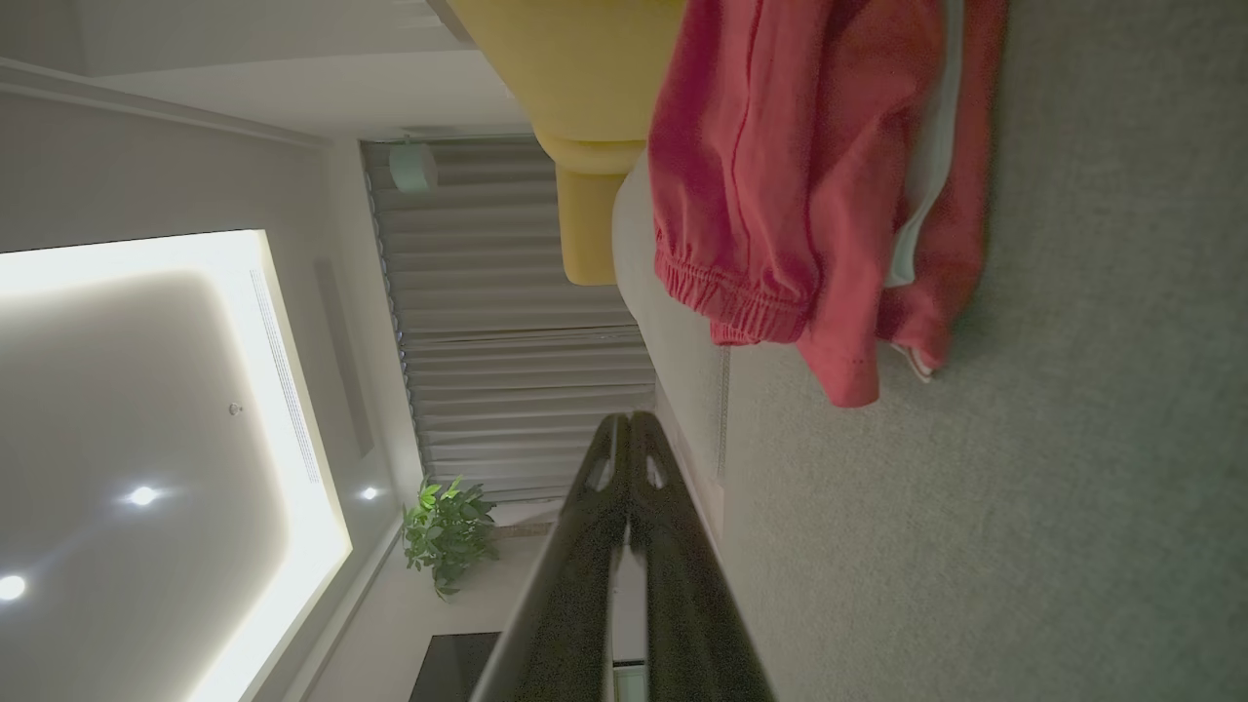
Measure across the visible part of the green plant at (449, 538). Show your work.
Physical size ≈ 75.9 cm
Endpoints: (446, 487), (453, 593)
Size in the image = sqrt((453 - 446)^2 + (593 - 487)^2) = 106 px
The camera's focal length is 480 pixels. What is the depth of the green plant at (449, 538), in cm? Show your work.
Depth = focal length * physical size / size in the image = 480 * 75.9 / 106 = 343.7 cm
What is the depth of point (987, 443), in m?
0.136
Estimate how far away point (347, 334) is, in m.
3.607
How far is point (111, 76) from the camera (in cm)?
149.6
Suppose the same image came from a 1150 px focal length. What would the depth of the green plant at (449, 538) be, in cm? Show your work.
Depth = focal length * physical size / size in the image = 1150 * 75.9 / 106 = 823.4 cm
